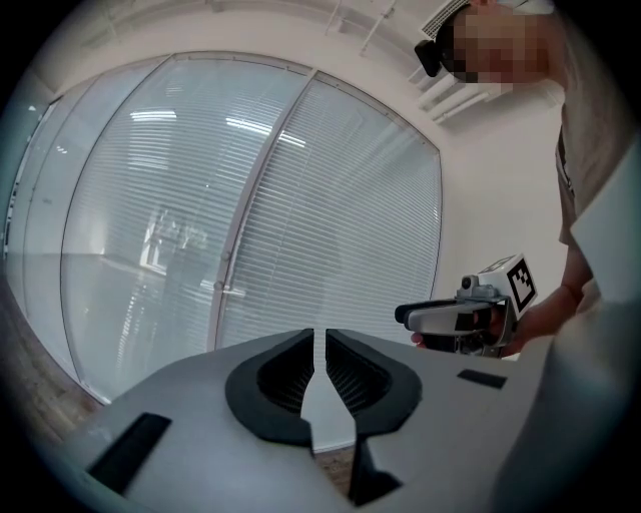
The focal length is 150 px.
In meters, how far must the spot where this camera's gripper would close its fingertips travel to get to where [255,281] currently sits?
0.499

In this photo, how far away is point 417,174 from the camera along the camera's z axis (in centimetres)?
81.9

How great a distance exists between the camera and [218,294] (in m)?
0.470

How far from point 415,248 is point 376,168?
19.63 inches

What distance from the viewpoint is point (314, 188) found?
0.614 metres

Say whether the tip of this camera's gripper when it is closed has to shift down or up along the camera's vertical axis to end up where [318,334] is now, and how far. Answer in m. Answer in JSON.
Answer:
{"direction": "down", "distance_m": 0.281}

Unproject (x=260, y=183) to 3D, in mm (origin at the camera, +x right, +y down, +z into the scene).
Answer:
(-240, -292, 546)

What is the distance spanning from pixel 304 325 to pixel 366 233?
488mm

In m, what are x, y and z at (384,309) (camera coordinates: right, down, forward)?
(0.323, 0.269, 0.720)

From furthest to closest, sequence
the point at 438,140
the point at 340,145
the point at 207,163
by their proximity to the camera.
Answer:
the point at 438,140 > the point at 340,145 > the point at 207,163

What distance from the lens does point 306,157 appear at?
60.2cm

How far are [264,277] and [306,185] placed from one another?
16.16 inches

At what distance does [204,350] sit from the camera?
43.9 centimetres

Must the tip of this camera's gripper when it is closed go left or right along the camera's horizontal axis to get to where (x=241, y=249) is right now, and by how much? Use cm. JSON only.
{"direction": "left", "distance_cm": 30.0}

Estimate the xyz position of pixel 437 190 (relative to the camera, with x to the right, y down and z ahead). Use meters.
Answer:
(0.840, -0.479, 0.886)

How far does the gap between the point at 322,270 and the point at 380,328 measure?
17.65 inches

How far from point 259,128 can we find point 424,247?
3.511 feet

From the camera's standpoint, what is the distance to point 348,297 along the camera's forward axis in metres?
0.656

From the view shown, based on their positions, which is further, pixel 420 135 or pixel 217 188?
pixel 420 135

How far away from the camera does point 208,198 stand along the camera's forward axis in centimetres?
46.5

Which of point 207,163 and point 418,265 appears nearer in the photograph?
point 207,163

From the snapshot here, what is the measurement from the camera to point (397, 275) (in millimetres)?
746

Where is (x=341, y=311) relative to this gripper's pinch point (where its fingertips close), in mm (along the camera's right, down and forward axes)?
(80, 187, 535)

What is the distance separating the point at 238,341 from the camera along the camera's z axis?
50.5 cm

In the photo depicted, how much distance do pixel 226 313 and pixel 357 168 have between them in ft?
2.813

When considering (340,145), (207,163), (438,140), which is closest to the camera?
(207,163)

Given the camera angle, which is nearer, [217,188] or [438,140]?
[217,188]
